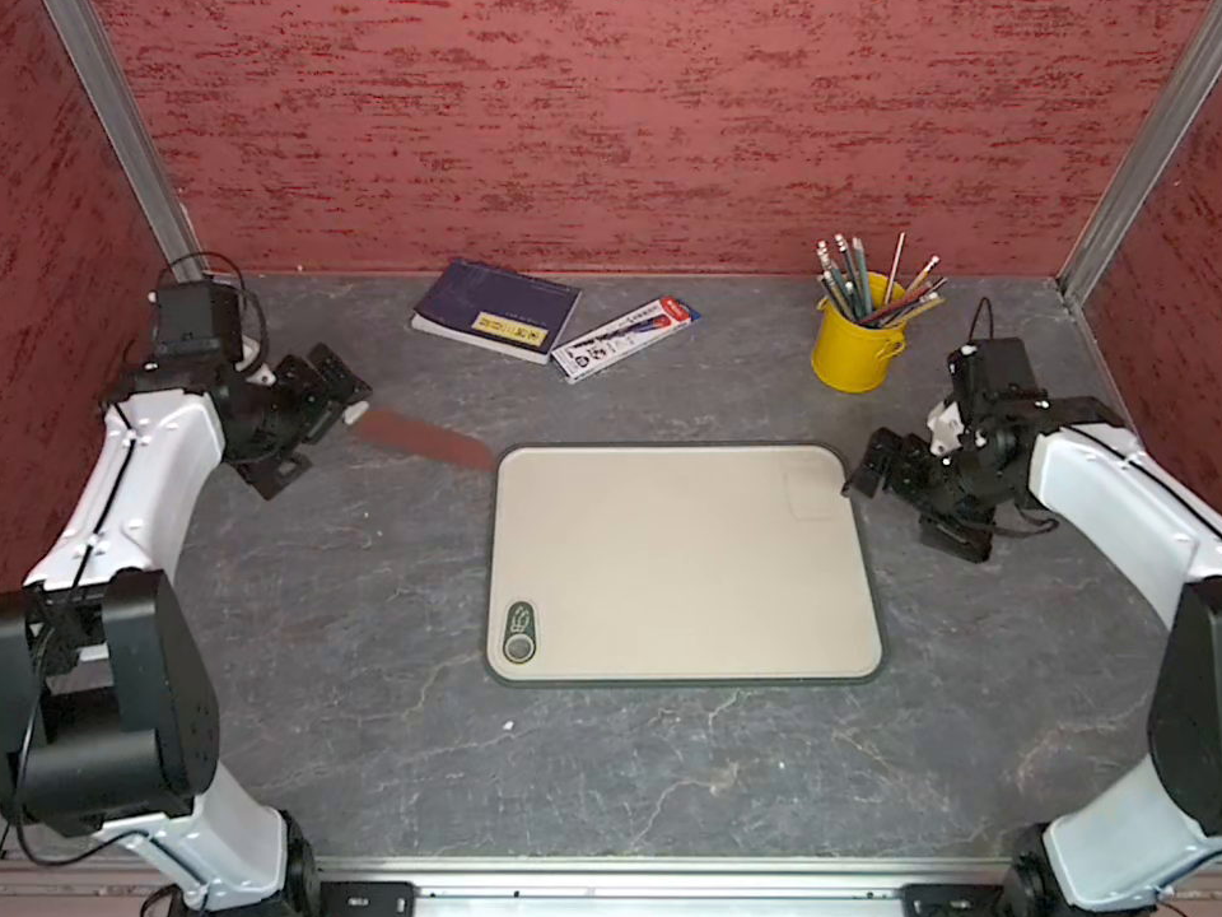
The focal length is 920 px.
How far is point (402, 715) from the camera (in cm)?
87.1
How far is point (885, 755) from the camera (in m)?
0.852
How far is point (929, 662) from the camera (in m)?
0.908
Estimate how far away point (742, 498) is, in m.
1.014
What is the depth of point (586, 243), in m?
1.230
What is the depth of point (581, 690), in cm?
88.5
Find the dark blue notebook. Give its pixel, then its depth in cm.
(518, 316), 117.6 cm
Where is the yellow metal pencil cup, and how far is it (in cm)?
(844, 347), 106.0 cm
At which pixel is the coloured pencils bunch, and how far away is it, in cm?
(844, 273), 107.2 cm
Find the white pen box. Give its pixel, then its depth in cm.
(648, 325), 116.8 cm
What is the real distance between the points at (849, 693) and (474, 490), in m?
0.442
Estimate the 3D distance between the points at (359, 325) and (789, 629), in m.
0.649
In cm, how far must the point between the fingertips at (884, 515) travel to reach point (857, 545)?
7.3
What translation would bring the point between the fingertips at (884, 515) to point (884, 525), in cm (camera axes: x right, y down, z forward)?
2.6, 2.4, 8.2
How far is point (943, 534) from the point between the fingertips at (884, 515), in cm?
9.4
